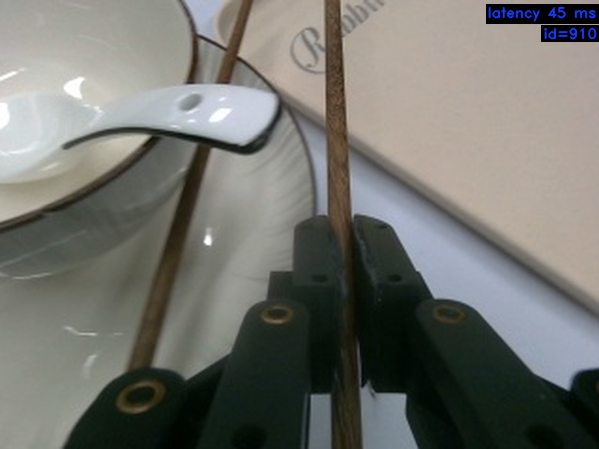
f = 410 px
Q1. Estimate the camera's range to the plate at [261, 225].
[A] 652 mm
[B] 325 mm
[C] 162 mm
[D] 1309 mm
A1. C

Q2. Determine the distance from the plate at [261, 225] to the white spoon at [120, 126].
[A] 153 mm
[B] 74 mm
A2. B

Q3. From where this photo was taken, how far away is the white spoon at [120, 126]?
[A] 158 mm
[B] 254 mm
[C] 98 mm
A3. C

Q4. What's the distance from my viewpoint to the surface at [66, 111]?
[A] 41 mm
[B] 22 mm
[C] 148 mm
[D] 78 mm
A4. C

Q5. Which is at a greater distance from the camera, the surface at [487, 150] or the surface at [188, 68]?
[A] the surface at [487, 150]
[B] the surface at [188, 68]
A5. A

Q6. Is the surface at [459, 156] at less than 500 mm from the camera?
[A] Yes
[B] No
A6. A

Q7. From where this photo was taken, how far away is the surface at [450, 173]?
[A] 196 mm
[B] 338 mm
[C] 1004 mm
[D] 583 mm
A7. A

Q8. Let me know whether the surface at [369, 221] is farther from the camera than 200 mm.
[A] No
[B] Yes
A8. A

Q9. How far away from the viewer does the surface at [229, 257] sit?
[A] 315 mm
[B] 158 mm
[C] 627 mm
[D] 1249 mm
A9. B

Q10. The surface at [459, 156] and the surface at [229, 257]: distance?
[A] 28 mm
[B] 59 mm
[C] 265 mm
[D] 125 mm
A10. D

